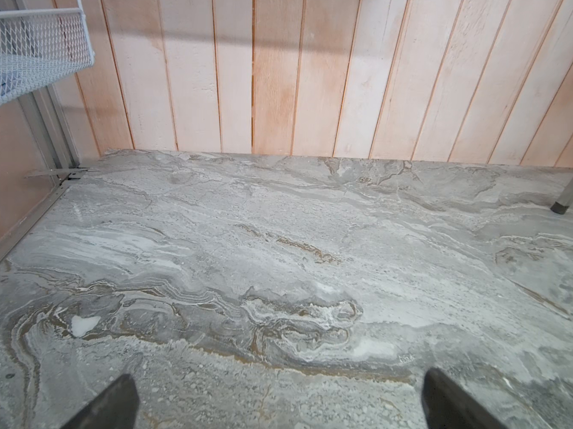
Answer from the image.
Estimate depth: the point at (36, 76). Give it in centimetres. 25.4
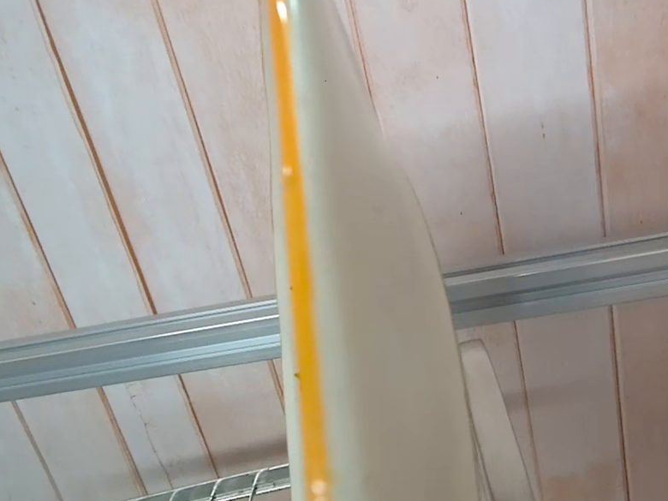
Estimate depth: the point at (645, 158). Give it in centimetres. 32.5
